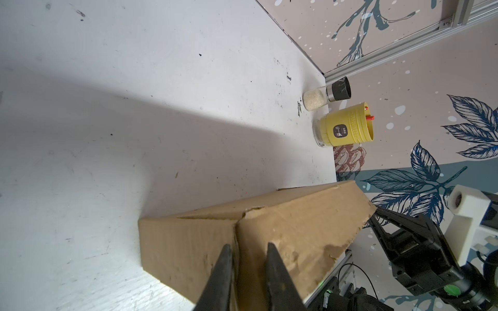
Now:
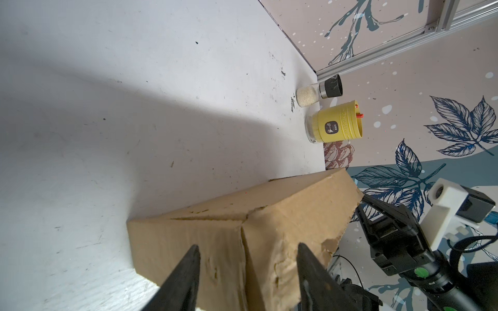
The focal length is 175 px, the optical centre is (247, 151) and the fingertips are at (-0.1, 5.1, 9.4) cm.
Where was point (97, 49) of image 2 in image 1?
[105, 69]
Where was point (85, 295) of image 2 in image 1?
[93, 303]
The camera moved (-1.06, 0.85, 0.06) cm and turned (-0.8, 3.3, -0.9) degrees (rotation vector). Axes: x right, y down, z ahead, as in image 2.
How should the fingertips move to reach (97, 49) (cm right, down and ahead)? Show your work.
In image 1: (105, 69)
Lens distortion: small, but non-square pixels can throw off triangulation
Depth by eye ≈ 18.3 cm
Right of the camera ≈ -15.8 cm
Down from the camera ≈ -10.0 cm
Offset = (right, down, depth) - fingertips = (-15.8, -10.0, 18.3) - (-0.1, 5.1, 9.4) = (-15.7, -15.1, 8.9) cm
Between the fingers? no
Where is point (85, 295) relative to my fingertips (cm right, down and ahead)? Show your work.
In image 1: (93, 303)
Lens distortion: small
Corrected for the turn = (93, 303) rotated by (0.8, -3.3, 0.9) degrees = (74, 304)
Disparity in x = 74 - 85 = -11 px
Pixels from centre = 74 - 247 = -173 px
Depth = (focal length × move right - pixels from centre × move ahead) / disparity = (175 × (-1.06) - (-173) × 0.06) / (-11) = (-185.5 - (-10.38)) / (-11) = -175.12 / (-11) = 15.9 cm
Right of the camera ≈ -14.8 cm
Down from the camera ≈ 12.2 cm
Offset = (right, down, depth) - fingertips = (-14.8, 12.2, 15.9) - (-0.1, 5.1, 9.4) = (-14.7, 7.1, 6.5) cm
Between the fingers? no
